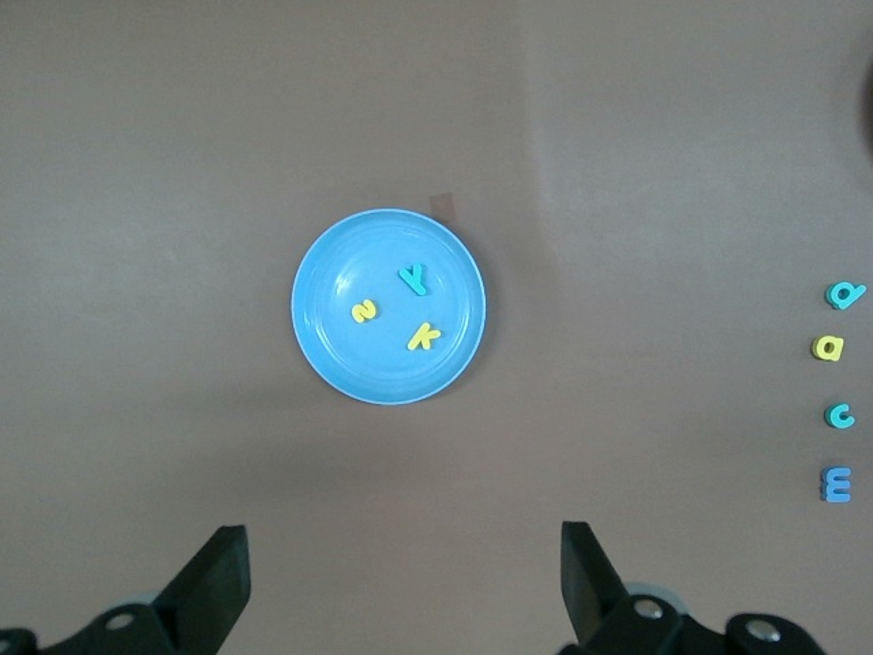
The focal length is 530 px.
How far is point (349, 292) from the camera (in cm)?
55.3
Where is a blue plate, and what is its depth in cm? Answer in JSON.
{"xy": [341, 355], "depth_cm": 55.8}
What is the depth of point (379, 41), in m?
0.536
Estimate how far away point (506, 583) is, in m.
0.579
